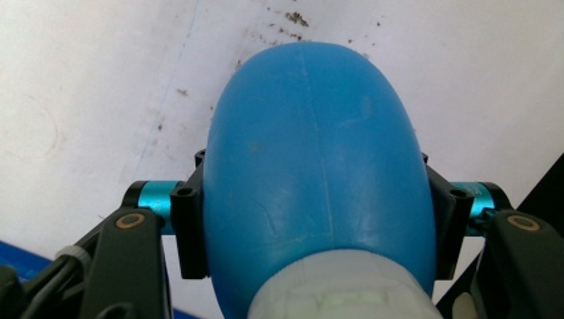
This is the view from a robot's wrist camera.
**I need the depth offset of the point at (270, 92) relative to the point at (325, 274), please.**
About 1.0 in.

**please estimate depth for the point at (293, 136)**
About 2.9 in.

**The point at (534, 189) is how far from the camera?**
About 9.5 in.

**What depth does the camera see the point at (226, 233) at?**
About 2.8 in.

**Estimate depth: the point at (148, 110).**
About 8.3 in.

